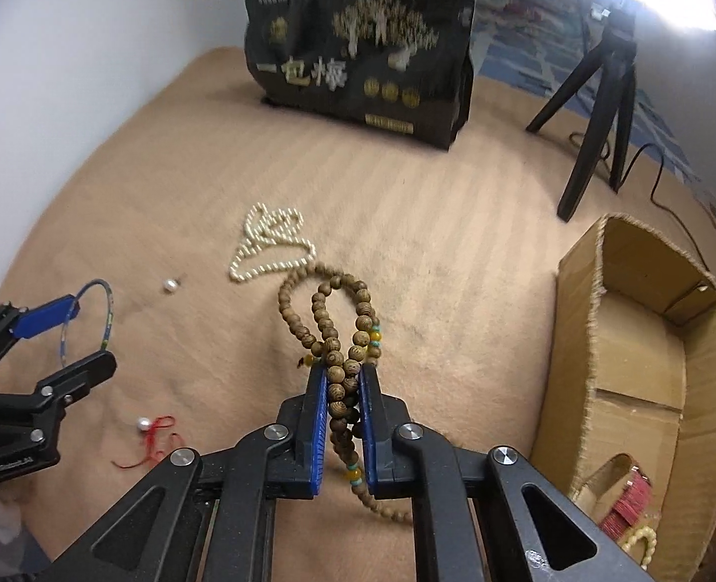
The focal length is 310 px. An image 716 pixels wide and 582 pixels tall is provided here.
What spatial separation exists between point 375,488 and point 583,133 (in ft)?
1.446

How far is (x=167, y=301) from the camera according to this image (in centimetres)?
18.4

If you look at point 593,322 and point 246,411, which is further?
point 246,411

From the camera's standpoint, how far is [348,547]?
0.379 feet

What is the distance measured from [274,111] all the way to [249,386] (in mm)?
286

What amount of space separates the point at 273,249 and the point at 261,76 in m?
0.240

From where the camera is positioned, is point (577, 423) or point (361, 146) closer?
point (577, 423)

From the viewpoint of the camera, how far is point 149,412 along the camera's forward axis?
0.148m

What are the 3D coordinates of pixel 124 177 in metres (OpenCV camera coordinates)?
(-0.261, -0.129, 0.255)

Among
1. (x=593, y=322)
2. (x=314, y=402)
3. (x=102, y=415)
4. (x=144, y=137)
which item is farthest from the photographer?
(x=144, y=137)

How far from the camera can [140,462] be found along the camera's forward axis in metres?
0.133

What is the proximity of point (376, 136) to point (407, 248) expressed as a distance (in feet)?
0.428

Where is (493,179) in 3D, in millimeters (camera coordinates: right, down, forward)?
(115, -93, 229)

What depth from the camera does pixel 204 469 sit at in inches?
2.44

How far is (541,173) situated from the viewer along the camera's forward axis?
237mm

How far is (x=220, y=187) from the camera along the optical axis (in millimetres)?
232

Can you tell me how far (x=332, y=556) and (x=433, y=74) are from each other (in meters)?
0.338

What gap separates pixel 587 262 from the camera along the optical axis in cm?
13.9

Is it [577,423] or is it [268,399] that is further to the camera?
[268,399]

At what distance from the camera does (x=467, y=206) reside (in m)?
0.214

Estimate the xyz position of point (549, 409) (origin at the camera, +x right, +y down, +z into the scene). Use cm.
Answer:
(10.7, 6.5, 13.8)

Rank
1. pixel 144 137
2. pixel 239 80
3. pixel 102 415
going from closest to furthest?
pixel 102 415
pixel 144 137
pixel 239 80

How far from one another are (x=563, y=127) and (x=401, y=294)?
1.086ft
